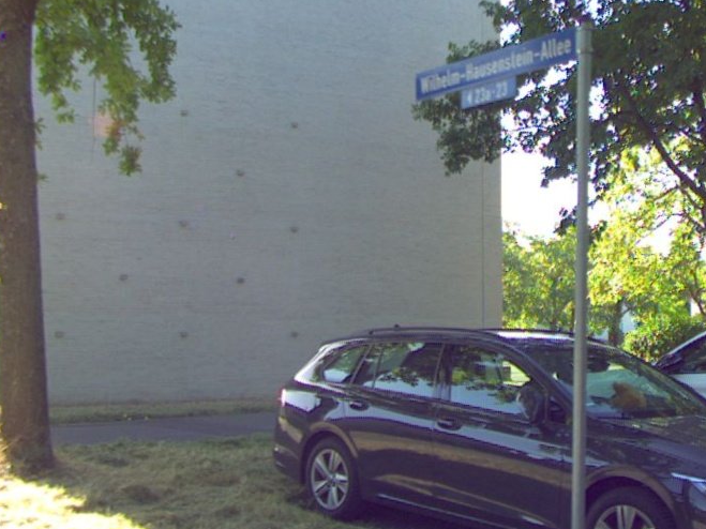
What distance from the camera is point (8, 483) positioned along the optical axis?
8.22 meters

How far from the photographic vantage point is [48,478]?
831cm

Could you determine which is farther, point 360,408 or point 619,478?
point 360,408

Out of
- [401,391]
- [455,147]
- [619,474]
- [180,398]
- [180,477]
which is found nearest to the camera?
[619,474]

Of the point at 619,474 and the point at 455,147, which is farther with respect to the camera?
the point at 455,147

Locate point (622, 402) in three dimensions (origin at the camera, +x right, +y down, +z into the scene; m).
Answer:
(1.69, 0.83, 6.65)

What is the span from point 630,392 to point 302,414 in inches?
106

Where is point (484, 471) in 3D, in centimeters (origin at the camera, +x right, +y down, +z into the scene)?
(85, 129, 683)

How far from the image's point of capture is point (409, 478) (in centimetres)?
737

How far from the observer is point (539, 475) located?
6.55 meters

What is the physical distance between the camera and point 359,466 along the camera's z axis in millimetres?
7849

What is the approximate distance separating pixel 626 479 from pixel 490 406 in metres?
0.96

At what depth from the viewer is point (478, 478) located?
6.90 meters

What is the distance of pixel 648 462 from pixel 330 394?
114 inches

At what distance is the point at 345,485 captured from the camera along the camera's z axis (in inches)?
315

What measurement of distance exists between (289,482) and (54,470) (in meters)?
2.06

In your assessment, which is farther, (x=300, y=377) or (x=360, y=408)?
(x=300, y=377)

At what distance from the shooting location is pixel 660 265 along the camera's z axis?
115 ft

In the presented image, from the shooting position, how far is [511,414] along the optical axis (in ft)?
22.2

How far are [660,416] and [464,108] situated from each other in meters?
10.9

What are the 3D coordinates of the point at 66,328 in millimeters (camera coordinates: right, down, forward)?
(-5670, 1224, 20976)

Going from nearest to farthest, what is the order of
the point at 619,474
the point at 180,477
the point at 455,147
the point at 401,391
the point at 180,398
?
the point at 619,474
the point at 401,391
the point at 180,477
the point at 455,147
the point at 180,398

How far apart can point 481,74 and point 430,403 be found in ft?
8.12
